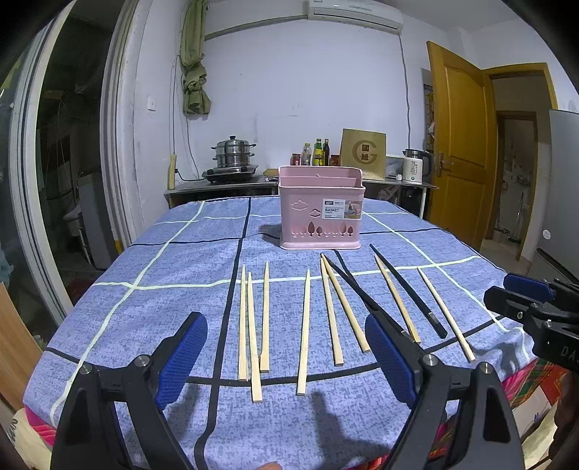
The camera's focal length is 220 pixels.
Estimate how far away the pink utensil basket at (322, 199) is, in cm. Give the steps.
True span ≈ 13.7 cm
Opposite edges: (280, 207), (361, 207)
Span in pixels = 361 - 280 = 81 px
Distance from the camera = focal length · true span / span in pixels = 220 · 13.7 / 81 = 37.2 cm
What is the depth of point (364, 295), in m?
0.26
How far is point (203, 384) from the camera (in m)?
0.15
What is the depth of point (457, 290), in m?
0.25
